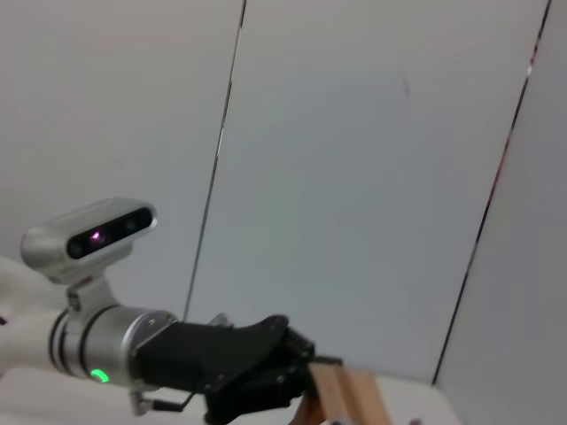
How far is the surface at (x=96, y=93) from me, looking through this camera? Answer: 71.2 cm
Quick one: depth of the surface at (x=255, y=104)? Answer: 73.0 cm
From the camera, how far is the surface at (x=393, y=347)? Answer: 83.2 cm
